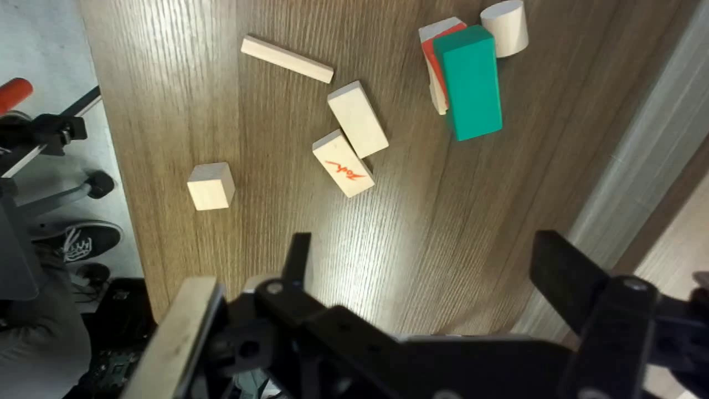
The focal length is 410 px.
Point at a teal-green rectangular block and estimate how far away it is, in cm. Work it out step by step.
Pixel: (475, 88)
Edge pixels: (461, 30), (481, 134)
Apparent size = sqrt((481 - 461)^2 + (134 - 30)^2) = 106 px
Actual size: about 6.5 cm
Distance = focal length * actual size / apparent size = 410 * 6.5 / 106 = 25.1 cm
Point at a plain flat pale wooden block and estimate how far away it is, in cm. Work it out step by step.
Pixel: (358, 121)
Edge pixels: (341, 88), (373, 152)
Apparent size = sqrt((373 - 341)^2 + (152 - 88)^2) = 72 px
Actual size: about 6.3 cm
Distance = focal length * actual size / apparent size = 410 * 6.3 / 72 = 35.9 cm
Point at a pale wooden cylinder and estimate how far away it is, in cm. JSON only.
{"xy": [505, 31], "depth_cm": 28.7}
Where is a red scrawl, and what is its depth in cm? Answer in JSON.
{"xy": [340, 168], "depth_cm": 36.3}
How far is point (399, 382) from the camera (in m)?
0.072
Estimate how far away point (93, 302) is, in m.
1.226
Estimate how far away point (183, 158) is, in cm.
36.2
